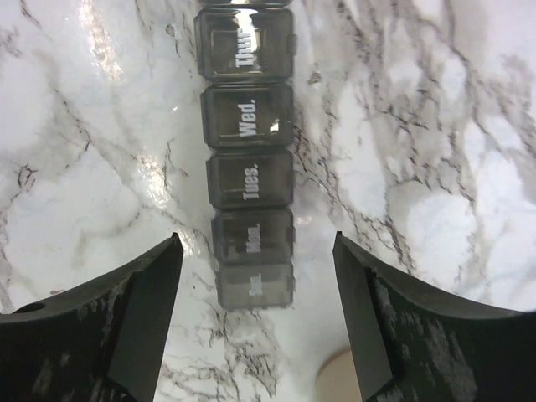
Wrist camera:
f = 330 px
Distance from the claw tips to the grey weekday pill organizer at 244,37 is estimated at 8.8 centimeters.
